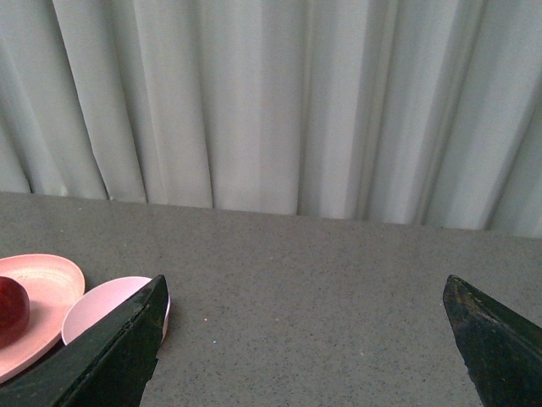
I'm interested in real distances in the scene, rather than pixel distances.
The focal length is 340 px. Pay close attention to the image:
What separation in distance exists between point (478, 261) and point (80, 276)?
629 mm

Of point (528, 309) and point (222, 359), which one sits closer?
point (222, 359)

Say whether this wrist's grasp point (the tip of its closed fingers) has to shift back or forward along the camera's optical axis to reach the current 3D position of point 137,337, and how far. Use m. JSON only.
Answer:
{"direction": "back", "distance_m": 0.019}

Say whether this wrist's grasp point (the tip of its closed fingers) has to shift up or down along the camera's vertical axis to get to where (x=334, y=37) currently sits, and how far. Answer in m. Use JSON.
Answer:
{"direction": "up", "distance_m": 0.288}

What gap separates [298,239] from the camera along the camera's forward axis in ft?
1.99

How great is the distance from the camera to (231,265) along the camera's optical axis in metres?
0.54

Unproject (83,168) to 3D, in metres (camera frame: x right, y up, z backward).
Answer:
(-0.382, 0.080, -0.681)

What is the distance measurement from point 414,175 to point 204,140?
0.39 metres

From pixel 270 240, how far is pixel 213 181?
177 mm

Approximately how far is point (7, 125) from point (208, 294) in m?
0.55

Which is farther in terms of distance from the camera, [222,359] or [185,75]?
[185,75]

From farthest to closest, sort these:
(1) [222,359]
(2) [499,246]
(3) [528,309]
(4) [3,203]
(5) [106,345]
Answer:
(4) [3,203] → (2) [499,246] → (3) [528,309] → (1) [222,359] → (5) [106,345]

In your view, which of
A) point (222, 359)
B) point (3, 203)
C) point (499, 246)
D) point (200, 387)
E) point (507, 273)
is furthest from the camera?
point (3, 203)

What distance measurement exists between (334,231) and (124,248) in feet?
1.24

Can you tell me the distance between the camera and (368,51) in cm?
52.3

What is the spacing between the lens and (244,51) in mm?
529

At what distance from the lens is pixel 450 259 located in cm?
56.3

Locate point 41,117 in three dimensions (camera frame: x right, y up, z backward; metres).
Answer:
(-0.425, 0.167, -0.616)

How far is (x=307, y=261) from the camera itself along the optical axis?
0.56m

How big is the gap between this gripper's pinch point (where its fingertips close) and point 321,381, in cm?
32.9

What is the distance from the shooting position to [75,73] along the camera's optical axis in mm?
554

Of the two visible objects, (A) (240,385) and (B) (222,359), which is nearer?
(A) (240,385)

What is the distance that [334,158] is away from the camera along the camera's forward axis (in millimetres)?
623

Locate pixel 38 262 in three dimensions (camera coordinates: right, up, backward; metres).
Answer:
(-0.359, -0.084, -0.515)

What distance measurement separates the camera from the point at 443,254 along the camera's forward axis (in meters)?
0.57

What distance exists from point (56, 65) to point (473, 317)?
27.31 inches

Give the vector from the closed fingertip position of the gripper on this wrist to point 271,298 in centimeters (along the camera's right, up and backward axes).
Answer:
(-0.8, -10.8, -38.3)
